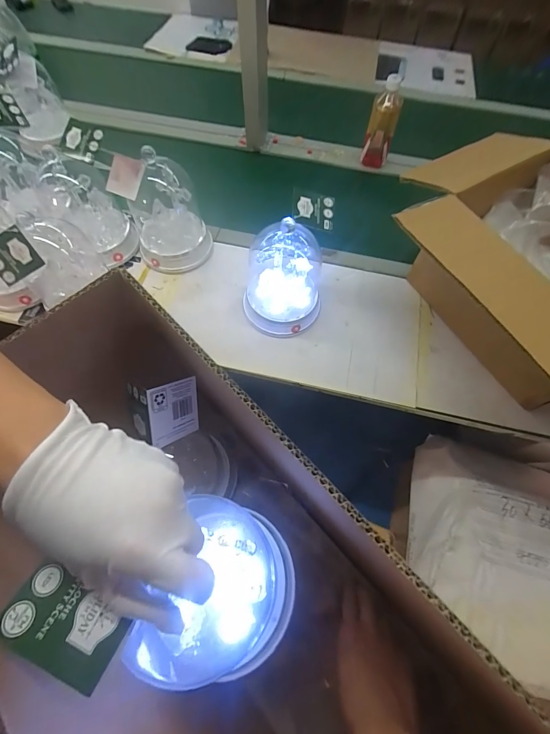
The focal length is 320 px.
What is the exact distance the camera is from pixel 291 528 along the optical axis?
48.5 cm

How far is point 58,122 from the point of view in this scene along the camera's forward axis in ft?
2.850

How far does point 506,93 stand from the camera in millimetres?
1151

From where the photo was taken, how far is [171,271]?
67.8 cm

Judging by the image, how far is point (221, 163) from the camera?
0.957m

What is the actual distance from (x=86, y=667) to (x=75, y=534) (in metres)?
0.085

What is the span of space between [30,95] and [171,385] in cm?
96.0

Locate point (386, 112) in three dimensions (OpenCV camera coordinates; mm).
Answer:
(264, -601, 765)

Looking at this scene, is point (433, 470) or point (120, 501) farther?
point (433, 470)

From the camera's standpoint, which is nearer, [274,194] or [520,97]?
[274,194]

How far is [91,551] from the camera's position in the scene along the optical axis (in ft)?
0.545

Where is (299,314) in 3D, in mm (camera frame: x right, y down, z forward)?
(45, -100, 610)

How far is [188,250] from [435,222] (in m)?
0.450

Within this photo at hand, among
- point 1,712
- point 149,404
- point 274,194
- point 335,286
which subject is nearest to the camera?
point 1,712

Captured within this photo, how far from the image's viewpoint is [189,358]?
1.307 feet

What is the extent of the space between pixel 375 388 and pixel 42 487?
1.704ft

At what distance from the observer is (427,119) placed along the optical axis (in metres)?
1.052

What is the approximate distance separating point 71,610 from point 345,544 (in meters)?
0.372

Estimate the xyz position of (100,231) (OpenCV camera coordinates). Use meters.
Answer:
(-0.356, -0.276, 0.660)

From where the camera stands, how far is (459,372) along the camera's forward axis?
0.610 meters

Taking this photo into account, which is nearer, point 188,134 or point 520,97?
point 188,134

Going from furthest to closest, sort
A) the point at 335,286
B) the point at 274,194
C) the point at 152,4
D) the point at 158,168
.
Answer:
the point at 152,4, the point at 274,194, the point at 335,286, the point at 158,168

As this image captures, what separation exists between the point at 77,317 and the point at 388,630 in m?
0.496
